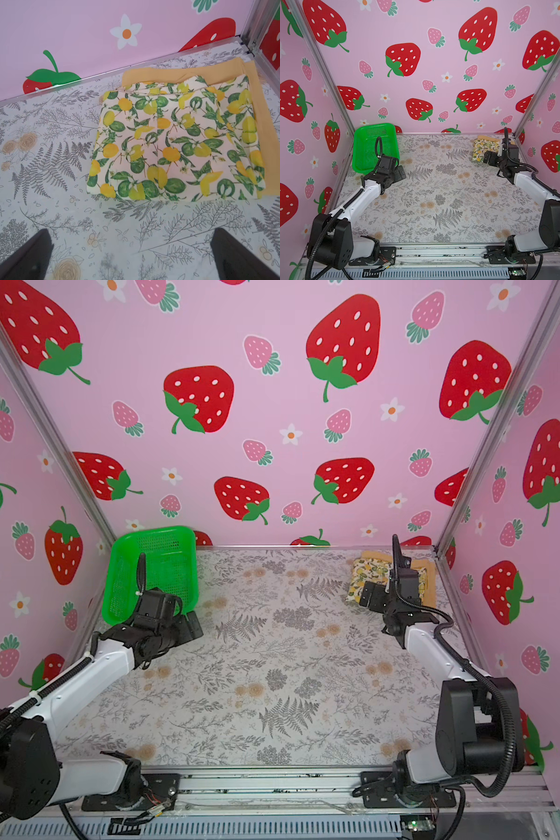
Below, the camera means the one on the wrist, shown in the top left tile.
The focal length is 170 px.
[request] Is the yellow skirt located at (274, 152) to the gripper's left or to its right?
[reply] Right.
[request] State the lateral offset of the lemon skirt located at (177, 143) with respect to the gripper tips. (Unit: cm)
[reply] 6.3 cm right.
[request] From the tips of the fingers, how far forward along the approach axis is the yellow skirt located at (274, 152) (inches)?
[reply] About 6.0 in.
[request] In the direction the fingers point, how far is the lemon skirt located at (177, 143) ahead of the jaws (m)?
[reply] About 0.149 m.
